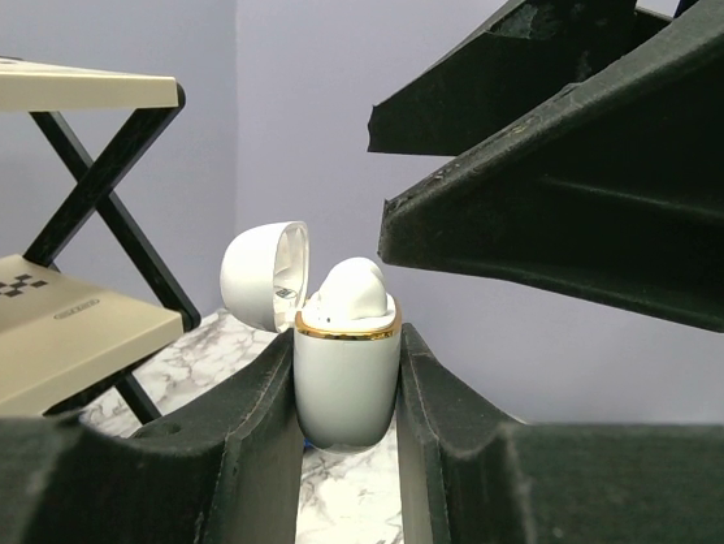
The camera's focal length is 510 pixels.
I need the actual distance from point (372, 362) to point (222, 505), not the on-screen one. No need to be exact. I'd say 43 millimetres.
Is the camera closer to point (621, 348) than to point (575, 277)? Write 1 for yes and 0 for no. 0
What distance is point (372, 362) from the camera at? No need to be exact. I'd say 98 millimetres.
Tell me if point (300, 103) is nearer to the camera than 400 millimetres. Write 1 for yes and 0 for no. 0
What's farther from the viewpoint: point (298, 22) or point (222, 505)? Point (298, 22) is further.
I'd like the distance from the camera to point (78, 194). No need to be exact. Close to 492 millimetres.
